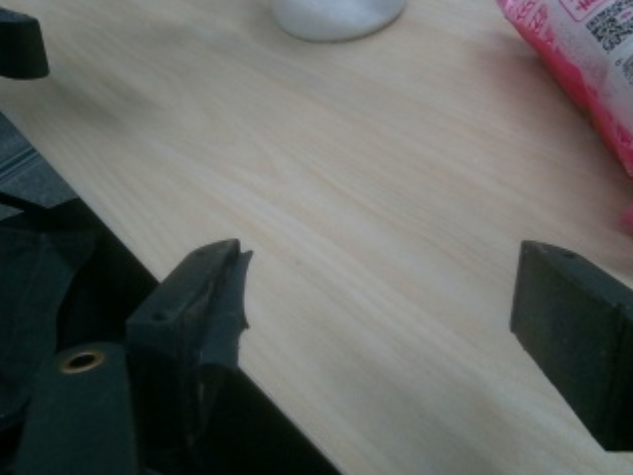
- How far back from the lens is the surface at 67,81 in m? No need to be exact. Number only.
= 0.26
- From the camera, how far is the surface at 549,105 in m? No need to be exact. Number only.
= 0.18
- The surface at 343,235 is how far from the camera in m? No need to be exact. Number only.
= 0.16
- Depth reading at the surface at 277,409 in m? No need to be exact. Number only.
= 0.14
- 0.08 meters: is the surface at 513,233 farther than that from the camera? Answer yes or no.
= Yes.
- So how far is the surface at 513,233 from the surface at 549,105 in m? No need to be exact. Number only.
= 0.07
